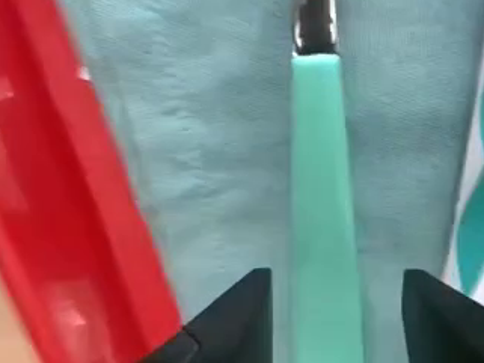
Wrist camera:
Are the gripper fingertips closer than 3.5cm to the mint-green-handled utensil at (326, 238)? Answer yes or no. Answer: yes
